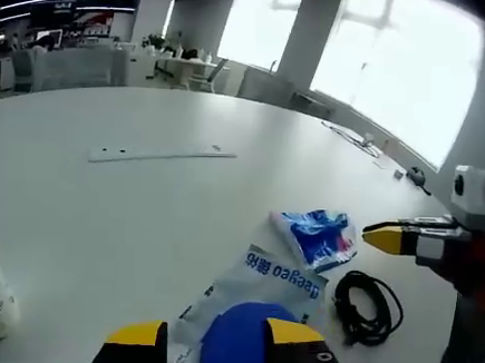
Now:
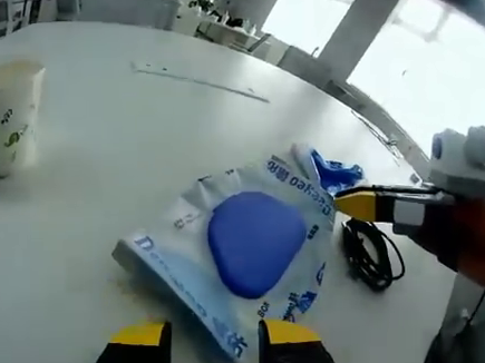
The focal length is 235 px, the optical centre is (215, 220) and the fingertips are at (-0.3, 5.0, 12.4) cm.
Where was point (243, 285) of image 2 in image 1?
out of view
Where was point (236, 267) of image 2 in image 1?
out of view
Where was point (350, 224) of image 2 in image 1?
[342, 288]
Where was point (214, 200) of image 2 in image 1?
[200, 330]
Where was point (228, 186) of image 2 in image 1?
[210, 309]
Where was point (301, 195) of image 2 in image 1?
[286, 287]
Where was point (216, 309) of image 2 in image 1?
out of view
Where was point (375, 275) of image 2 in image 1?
[372, 334]
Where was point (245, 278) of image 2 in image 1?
out of view
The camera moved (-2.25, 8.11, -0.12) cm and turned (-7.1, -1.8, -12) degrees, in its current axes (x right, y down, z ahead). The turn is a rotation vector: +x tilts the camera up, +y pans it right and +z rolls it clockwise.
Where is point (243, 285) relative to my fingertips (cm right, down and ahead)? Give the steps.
In image 1: out of view, so can't triangulate
Depth by eye: about 15.0 cm
Right of the camera: about 1.8 cm
Down from the camera: about 4.3 cm
From the fingertips = (right, down, depth) - fingertips = (1.8, 4.3, 15.0) - (-0.3, 5.0, 12.4) = (2.1, -0.7, 2.6) cm
If I closed now, would that point be between the fingertips? no
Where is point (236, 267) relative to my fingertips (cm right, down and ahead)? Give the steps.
In image 1: out of view, so can't triangulate
Depth by eye: about 15.5 cm
Right of the camera = (x - centre x) * depth / focal length = (236 - 215) * 15.5 / 235 = 1.4 cm
Down from the camera = (y - centre y) * depth / focal length = (267 - 220) * 15.5 / 235 = 3.1 cm
From the fingertips = (right, down, depth) - fingertips = (1.4, 3.1, 15.5) - (-0.3, 5.0, 12.4) = (1.7, -1.9, 3.1) cm
If I closed now, would that point be between the fingertips? no
